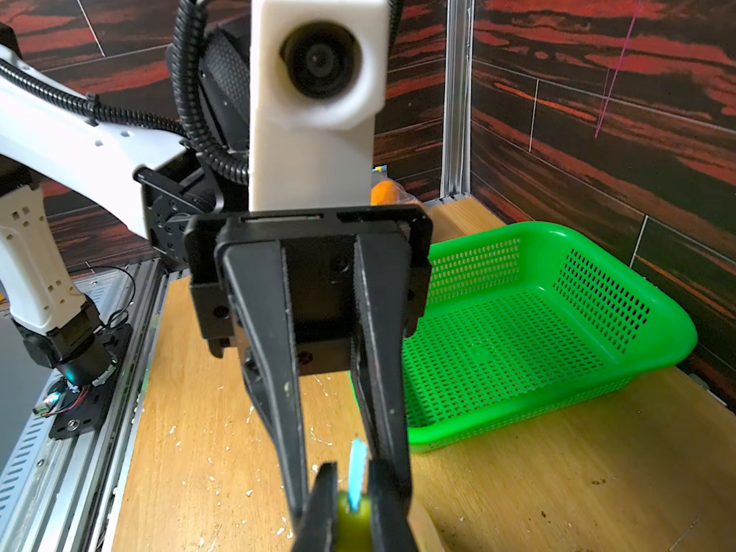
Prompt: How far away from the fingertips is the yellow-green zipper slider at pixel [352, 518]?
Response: 0.6 inches away.

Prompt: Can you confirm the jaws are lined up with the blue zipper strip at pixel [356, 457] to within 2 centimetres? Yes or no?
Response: Yes.

